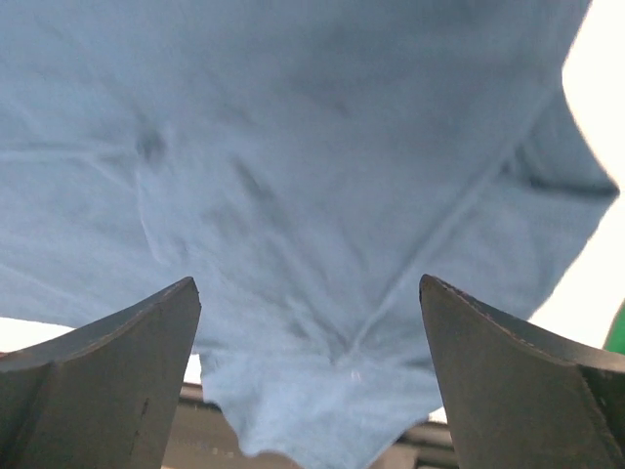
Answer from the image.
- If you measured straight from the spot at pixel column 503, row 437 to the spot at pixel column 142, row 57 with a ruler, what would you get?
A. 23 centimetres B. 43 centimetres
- A
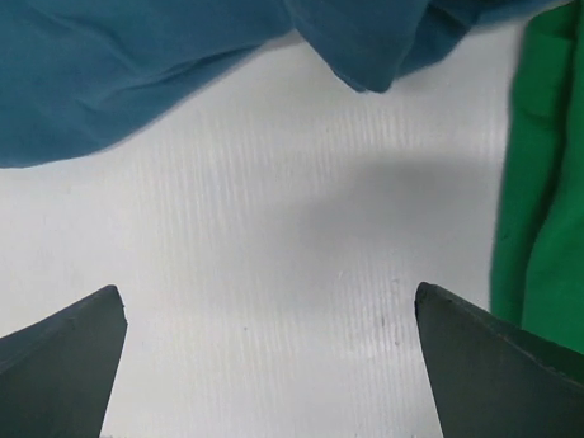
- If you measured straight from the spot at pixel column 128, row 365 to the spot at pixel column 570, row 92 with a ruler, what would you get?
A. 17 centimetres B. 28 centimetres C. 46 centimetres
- B
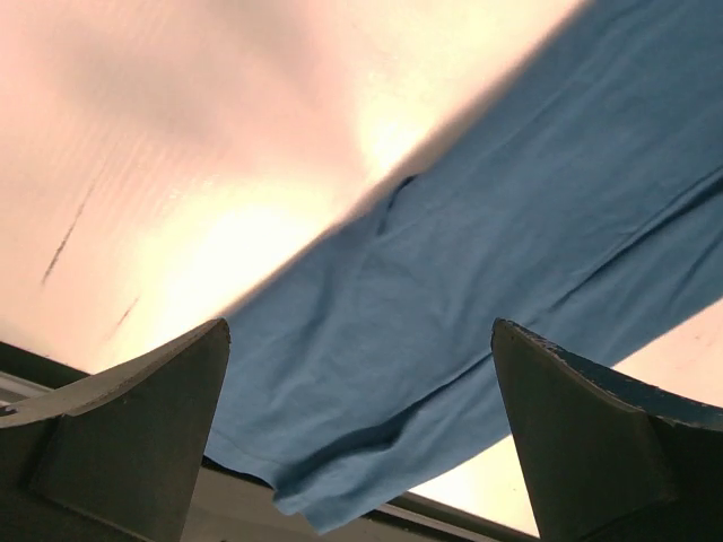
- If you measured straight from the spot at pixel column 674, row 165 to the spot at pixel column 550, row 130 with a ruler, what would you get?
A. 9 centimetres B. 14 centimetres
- A
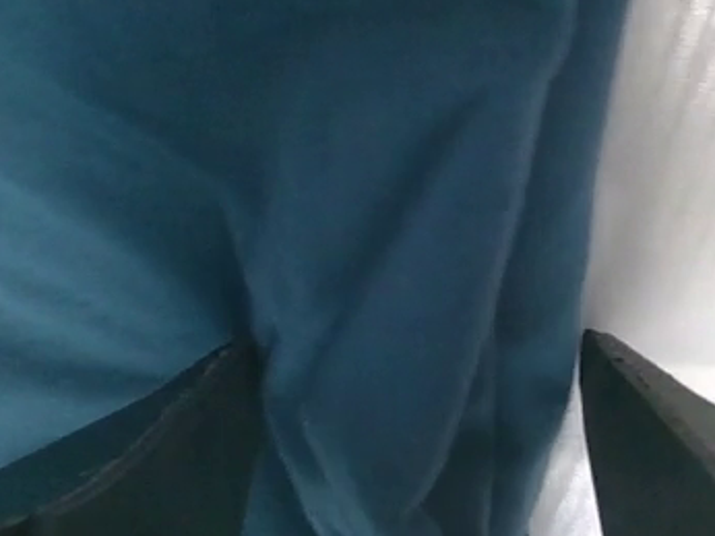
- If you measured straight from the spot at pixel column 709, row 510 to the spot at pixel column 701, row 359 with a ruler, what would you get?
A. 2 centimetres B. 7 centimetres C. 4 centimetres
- B
